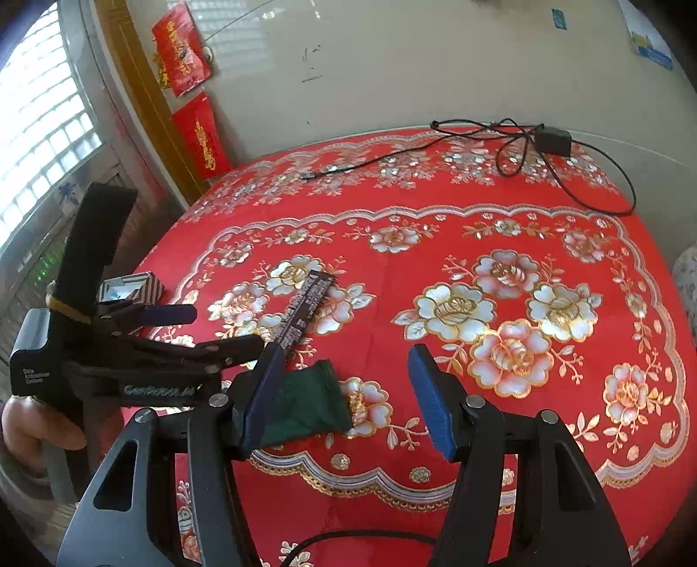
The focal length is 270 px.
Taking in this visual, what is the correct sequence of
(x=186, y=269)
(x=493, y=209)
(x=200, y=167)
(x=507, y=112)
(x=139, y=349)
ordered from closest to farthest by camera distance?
(x=139, y=349), (x=493, y=209), (x=186, y=269), (x=507, y=112), (x=200, y=167)

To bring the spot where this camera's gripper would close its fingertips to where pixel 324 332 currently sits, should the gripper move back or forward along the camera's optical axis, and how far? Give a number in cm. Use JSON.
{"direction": "forward", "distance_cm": 8.1}

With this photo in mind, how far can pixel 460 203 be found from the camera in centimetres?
27.0

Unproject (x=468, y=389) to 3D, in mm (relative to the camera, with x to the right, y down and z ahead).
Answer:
(78, 66, 147)

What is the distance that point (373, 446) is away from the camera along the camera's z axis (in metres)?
0.142

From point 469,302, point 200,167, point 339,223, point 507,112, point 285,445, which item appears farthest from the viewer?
point 200,167

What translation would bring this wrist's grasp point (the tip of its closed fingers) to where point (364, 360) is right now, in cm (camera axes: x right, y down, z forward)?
(1.3, 1.6, 5.5)

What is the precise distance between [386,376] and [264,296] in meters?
0.148

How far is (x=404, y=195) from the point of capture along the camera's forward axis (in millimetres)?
309

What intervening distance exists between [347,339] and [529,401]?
0.138m

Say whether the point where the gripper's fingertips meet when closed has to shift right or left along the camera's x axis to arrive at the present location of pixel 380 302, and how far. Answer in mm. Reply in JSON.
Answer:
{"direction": "right", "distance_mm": 28}

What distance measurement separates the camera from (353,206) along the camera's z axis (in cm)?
32.2

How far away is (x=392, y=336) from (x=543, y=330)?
114 millimetres

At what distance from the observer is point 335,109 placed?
503 mm

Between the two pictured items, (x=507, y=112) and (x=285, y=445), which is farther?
(x=507, y=112)

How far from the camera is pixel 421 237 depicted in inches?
9.87

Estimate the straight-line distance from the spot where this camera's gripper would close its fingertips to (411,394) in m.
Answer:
0.060

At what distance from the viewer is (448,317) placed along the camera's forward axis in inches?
7.31

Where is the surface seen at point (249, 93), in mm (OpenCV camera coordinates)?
(-233, -468, 500)

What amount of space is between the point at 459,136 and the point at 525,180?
0.187 m

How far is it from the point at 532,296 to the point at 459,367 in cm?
8.5

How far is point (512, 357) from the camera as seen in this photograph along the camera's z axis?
0.149m

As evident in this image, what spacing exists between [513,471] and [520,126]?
1.844 feet

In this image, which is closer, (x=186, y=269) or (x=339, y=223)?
(x=339, y=223)

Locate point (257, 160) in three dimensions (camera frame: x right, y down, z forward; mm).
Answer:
(-224, -319, 609)

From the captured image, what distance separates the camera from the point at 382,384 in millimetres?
168

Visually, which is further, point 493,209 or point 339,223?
point 339,223
